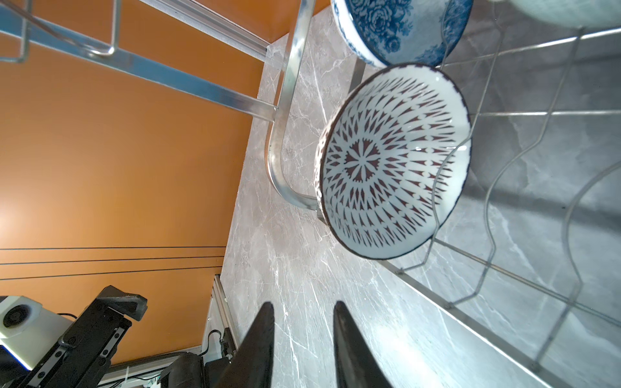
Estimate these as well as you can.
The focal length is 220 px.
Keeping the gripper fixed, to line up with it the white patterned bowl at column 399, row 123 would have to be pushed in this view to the left.
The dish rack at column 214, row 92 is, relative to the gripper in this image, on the left.
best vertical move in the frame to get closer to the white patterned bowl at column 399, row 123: up
